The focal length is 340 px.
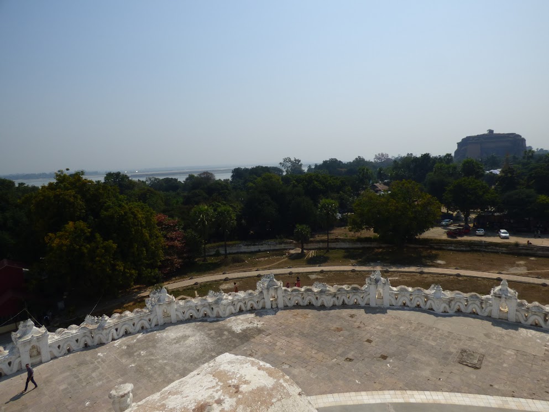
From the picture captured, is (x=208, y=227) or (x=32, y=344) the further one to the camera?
(x=208, y=227)

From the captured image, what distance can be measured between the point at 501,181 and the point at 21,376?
232ft

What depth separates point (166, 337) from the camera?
13422 mm

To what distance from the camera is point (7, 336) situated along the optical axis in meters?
23.5

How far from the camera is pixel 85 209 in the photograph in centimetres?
2748

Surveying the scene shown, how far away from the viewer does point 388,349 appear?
1177 centimetres

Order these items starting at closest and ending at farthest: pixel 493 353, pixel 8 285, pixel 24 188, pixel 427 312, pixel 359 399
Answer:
pixel 359 399, pixel 493 353, pixel 427 312, pixel 8 285, pixel 24 188

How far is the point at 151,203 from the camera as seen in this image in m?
57.8

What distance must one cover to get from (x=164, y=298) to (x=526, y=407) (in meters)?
12.6

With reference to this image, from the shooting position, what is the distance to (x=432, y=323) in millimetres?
13203

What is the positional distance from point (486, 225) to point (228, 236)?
4101 cm

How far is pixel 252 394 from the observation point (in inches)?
211

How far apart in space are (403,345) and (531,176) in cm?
6202

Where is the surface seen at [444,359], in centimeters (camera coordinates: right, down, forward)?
(556, 503, 1108)

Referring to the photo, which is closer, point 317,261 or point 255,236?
point 317,261

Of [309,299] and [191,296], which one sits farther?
[191,296]

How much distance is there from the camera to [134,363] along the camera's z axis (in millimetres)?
11820

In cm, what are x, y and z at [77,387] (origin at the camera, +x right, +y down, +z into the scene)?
(-621, 572, 1067)

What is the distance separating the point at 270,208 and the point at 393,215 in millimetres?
20074

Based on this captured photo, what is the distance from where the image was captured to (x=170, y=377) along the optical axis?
36.0 ft

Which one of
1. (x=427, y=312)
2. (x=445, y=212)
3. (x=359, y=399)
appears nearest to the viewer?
(x=359, y=399)

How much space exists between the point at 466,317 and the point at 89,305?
27.2 metres

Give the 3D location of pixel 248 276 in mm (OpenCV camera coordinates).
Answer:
(-2564, 6929, 33375)
